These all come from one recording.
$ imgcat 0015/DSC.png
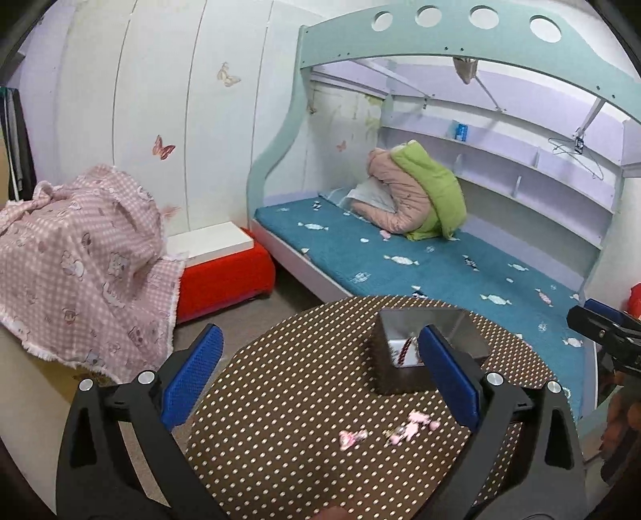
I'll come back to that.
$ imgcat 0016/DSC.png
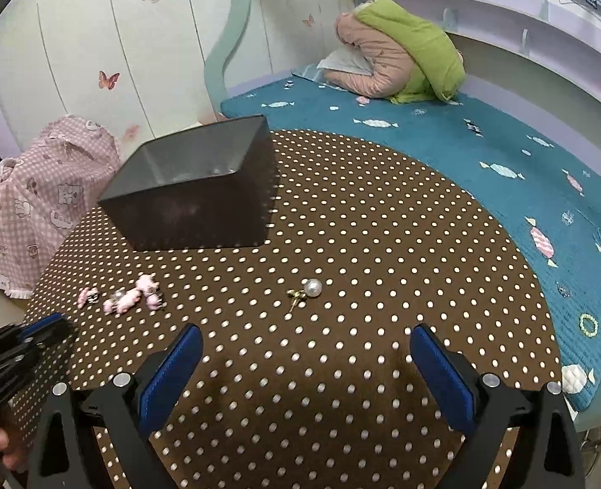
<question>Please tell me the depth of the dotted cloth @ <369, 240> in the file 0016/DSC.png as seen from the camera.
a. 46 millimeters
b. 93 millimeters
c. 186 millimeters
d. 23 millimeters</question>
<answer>c</answer>
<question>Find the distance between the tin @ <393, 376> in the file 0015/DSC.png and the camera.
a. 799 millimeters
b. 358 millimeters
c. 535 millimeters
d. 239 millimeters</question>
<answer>d</answer>
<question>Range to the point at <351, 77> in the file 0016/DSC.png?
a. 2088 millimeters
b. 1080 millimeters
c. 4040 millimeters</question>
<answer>b</answer>
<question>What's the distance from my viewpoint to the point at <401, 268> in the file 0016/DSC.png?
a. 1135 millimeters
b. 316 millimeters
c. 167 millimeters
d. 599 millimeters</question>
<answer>c</answer>
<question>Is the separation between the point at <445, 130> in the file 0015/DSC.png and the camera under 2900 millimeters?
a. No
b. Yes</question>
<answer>b</answer>
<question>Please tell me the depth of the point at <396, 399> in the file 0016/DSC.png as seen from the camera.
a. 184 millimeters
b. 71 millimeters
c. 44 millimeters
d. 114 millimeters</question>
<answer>d</answer>
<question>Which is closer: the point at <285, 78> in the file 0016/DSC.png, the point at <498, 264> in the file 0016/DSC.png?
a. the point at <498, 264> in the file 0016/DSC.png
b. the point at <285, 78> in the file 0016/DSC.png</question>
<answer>a</answer>
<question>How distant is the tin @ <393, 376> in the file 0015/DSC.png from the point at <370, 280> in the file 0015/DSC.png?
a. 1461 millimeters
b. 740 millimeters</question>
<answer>b</answer>
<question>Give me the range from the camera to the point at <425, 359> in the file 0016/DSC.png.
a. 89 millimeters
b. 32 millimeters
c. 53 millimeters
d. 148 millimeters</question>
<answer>a</answer>
